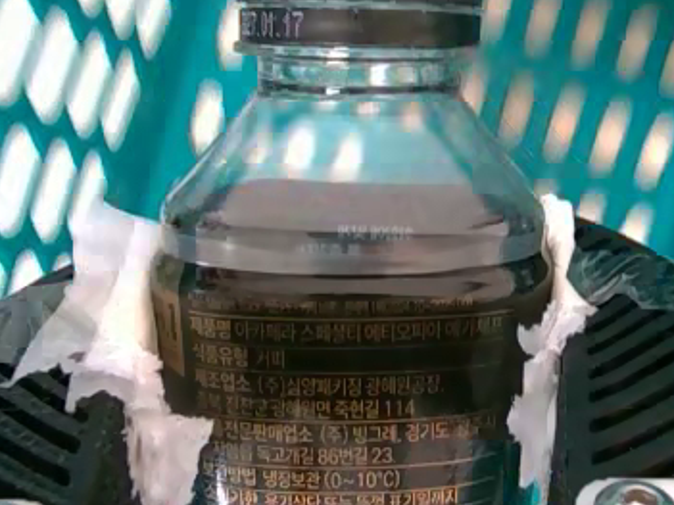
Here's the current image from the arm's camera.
Is the dark label at pixel [344, 450] further back in the scene than the surface at [64, 198]? (yes/no) no
Estimate how far from the lens the surface at [329, 135] is. [centimetres] Round it. About 10 centimeters.
Could you tell me how far apart the dark label at pixel [344, 450] and the surface at [64, 198] really are? [centimetres] Round it. It's about 17 centimeters.
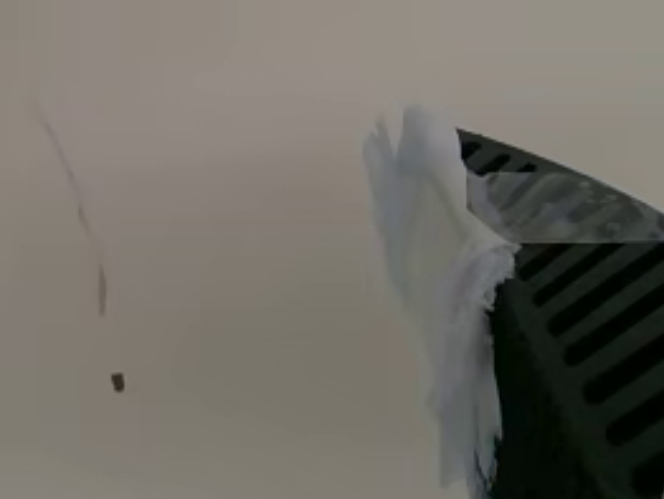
Is the surface at [211, 388] further back in the scene than the surface at [105, 67]? (yes/no) no
Estimate how far from the lens the surface at [11, 383] is. [centimetres] Round it. About 31 centimeters.
Could you tell me how far apart the surface at [186, 178] and the surface at [211, 388] really are? [centimetres] Round it. It's about 8 centimeters.
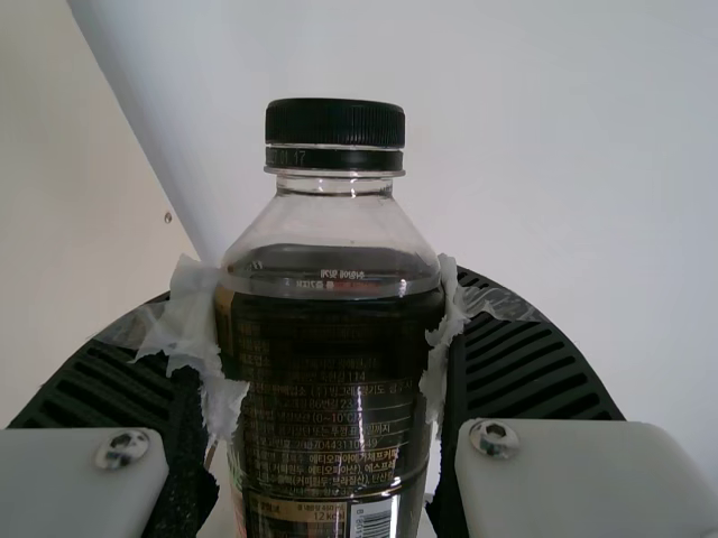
Is the surface at [512, 47] further back in the scene than the coffee bottle at pixel [324, 380]? (yes/no) yes
Estimate how far from the lens the surface at [600, 308] is. [centimetres] Round it. About 64 centimeters.
Could you tell me how far apart the surface at [512, 47] and the coffee bottle at pixel [324, 380] really are? [centimetres] Round it. It's about 39 centimeters.
